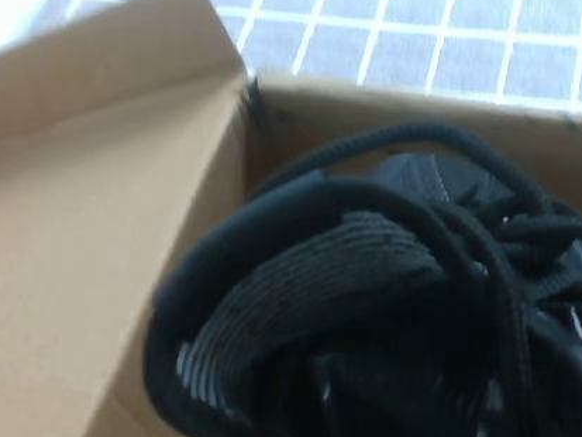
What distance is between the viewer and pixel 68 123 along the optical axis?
388 millimetres

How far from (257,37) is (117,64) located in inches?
7.21

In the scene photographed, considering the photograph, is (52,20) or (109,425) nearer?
(109,425)

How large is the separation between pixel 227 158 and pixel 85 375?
94mm

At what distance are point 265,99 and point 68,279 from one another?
97mm

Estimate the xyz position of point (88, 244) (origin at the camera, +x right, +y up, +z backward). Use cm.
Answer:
(-7.4, -1.0, -31.3)

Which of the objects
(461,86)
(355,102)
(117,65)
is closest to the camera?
(355,102)

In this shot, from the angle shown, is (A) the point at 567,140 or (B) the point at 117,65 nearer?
(A) the point at 567,140

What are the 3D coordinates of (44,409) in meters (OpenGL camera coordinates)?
(-0.076, -0.059, -0.265)

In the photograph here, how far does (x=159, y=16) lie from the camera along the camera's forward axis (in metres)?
0.322

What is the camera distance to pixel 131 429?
276mm

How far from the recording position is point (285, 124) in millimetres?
328

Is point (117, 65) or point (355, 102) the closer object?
point (355, 102)

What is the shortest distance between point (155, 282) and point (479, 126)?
12.3 centimetres

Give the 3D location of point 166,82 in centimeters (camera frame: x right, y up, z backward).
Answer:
(-4.9, 5.4, -34.4)

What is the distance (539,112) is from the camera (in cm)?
28.7

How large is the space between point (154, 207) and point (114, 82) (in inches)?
3.25

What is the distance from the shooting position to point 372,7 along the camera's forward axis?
51.8 centimetres

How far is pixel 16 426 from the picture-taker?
0.269m

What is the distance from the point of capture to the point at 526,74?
47.1 centimetres

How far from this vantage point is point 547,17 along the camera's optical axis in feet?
1.613

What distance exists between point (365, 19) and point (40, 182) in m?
0.234

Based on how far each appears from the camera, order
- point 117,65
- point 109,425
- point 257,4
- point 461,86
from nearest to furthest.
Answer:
point 109,425 < point 117,65 < point 461,86 < point 257,4
